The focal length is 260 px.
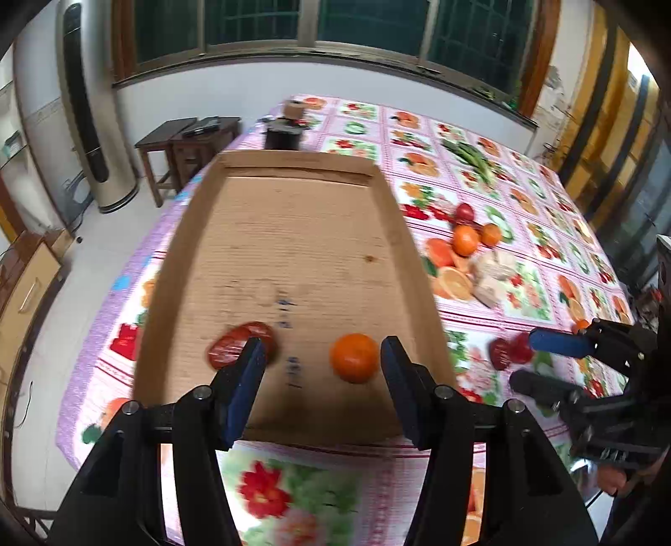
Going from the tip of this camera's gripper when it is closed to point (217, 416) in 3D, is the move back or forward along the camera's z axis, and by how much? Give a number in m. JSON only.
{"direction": "back", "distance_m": 0.063}

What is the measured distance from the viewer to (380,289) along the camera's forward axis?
228 millimetres

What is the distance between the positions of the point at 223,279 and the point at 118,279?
0.398 ft

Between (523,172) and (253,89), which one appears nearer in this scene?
(523,172)

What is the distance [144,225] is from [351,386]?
1627 millimetres

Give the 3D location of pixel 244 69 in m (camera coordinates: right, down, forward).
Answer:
(-0.427, -1.121, 1.035)

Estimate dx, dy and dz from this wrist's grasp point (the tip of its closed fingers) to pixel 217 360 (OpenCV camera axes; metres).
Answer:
(-0.066, 0.018, 0.017)

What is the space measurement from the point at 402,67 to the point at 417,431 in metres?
1.463

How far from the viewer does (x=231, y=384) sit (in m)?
0.082

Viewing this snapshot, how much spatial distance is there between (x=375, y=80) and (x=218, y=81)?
34.30 inches

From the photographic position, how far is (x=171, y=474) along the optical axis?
112 mm

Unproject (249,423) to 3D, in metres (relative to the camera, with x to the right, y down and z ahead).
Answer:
(-0.048, 0.097, 0.147)

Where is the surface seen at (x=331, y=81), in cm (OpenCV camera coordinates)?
(4.6, -100.6, 107.0)

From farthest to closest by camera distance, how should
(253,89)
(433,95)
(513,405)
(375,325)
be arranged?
1. (253,89)
2. (433,95)
3. (375,325)
4. (513,405)

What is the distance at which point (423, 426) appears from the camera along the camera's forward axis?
6.5cm

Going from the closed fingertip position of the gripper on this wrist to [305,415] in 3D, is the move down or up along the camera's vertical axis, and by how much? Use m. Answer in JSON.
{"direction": "down", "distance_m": 0.058}

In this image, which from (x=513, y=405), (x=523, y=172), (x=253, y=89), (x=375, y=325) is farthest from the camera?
(x=253, y=89)

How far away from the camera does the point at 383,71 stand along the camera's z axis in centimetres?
98.2

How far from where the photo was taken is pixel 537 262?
0.292m

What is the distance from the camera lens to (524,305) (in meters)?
0.240

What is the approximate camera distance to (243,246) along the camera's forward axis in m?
0.237

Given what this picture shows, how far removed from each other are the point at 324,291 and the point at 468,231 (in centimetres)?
18.1

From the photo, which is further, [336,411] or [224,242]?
[224,242]

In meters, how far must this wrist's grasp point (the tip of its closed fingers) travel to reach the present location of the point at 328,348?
0.059

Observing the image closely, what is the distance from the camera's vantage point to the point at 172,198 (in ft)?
4.727

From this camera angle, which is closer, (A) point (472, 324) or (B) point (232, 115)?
(A) point (472, 324)

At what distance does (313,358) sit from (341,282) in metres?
0.075
